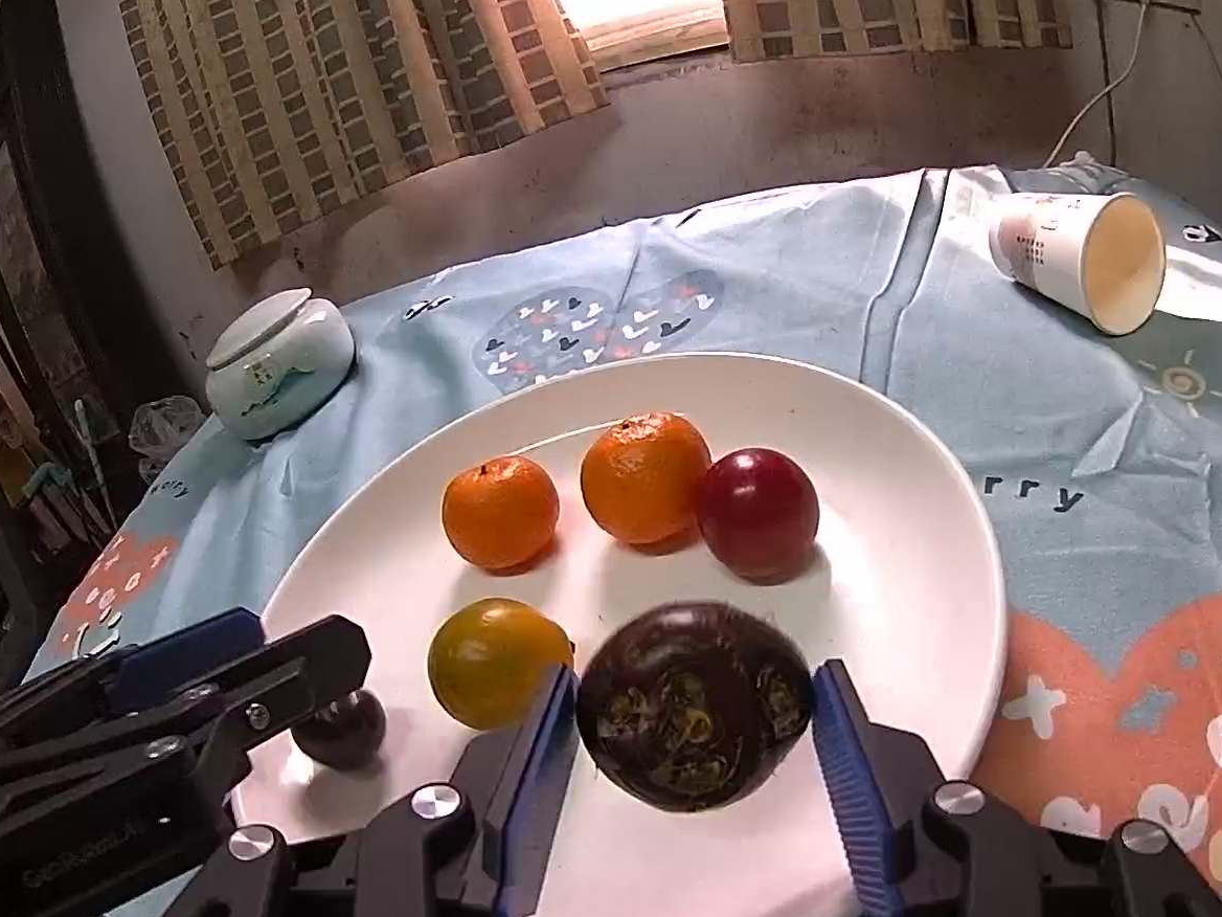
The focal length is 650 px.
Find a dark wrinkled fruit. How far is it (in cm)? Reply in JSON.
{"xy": [693, 698], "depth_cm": 10.5}
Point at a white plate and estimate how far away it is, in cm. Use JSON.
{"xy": [663, 915], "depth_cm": 13.3}
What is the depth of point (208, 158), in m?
0.830
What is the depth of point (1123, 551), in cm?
17.8
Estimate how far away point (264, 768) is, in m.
0.162
